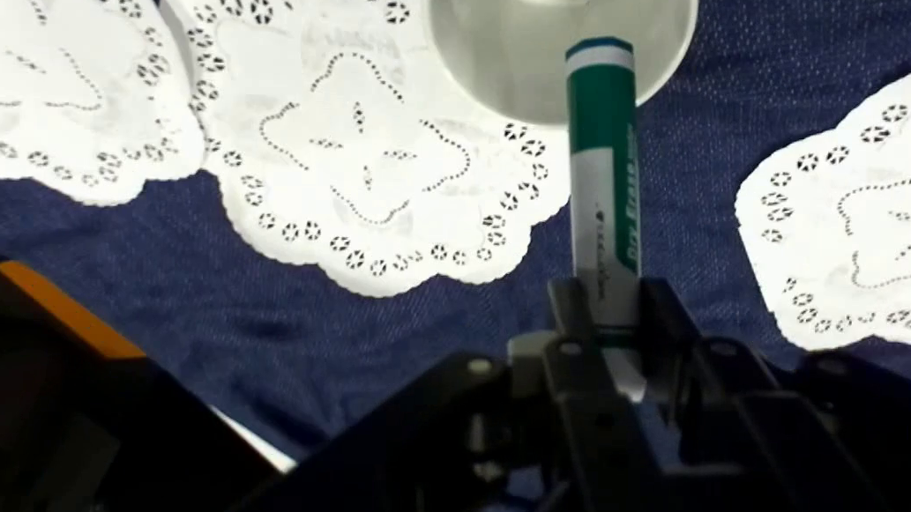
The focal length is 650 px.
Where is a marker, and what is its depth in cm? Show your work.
Position in the image: (601, 58)
Opposite edges: (599, 38), (609, 345)
Apparent span = √((609 − 599)² + (345 − 38)²) = 307 px
True span ≈ 8.3 cm
Depth = focal length × true span ÷ apparent span = 650 × 8.3 ÷ 307 = 17.6 cm
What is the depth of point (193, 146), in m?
0.397
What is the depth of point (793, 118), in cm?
34.1
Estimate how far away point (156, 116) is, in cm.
38.3
